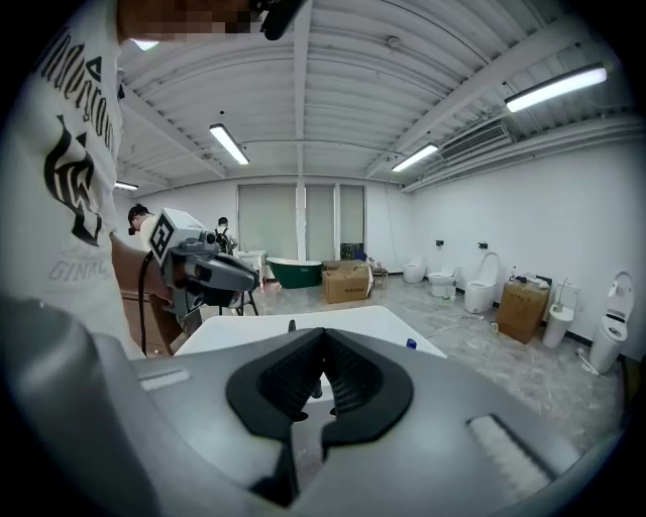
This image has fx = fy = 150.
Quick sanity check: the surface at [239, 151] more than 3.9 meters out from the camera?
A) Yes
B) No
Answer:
B
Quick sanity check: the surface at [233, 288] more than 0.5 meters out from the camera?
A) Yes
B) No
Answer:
B
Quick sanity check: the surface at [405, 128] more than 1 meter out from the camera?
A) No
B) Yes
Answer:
B
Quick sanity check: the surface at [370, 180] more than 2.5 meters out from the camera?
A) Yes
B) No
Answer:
A
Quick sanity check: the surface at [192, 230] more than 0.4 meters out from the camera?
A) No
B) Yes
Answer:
A
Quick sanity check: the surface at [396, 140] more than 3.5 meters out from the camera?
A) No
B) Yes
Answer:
A
